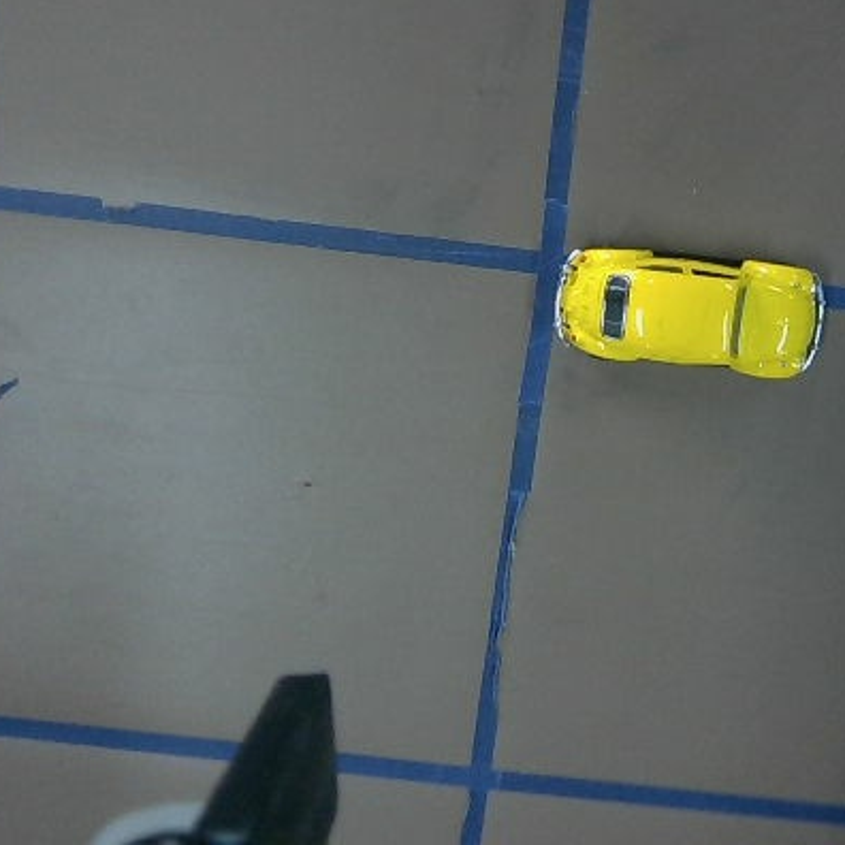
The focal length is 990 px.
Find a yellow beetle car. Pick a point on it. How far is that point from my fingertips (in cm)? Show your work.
Where the fingertips would meet: pixel (630, 697), depth ≈ 16.0 cm
Yellow beetle car: pixel (628, 306), depth ≈ 39.7 cm
Forward = object depth - fingertip depth = 39.7 - 16.0 = 23.7 cm
Right of the fingertips ≈ 1.5 cm
Down from the fingertips ≈ -6.8 cm
Distance = √(forward² + right² + down²) = √(23.7² + 1.5² + (-6.8)²) = 24.7 cm
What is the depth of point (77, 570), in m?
0.439
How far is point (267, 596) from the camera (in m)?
0.443
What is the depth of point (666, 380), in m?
0.434
